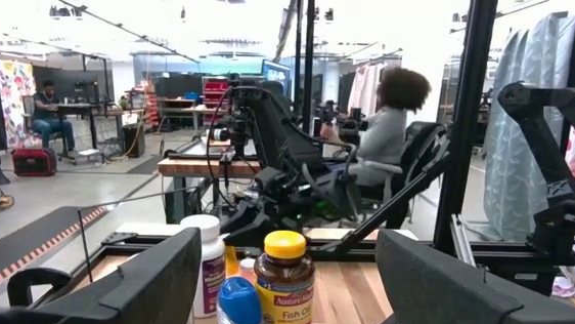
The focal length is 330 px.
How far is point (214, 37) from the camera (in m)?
4.958
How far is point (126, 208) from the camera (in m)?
3.389
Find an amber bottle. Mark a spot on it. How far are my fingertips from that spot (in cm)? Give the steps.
Where the fingertips would meet: at (296, 245), depth ≈ 11.0 cm
Amber bottle: at (283, 290), depth ≈ 37.1 cm
Ahead = object depth - fingertip depth = 37.1 - 11.0 = 26.1 cm
Right of the fingertips ≈ 1.1 cm
Down from the fingertips ≈ 9.7 cm
Total distance = √(ahead² + right² + down²) = √(26.1² + 1.1² + 9.7²) = 27.9 cm
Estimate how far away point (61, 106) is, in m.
4.890
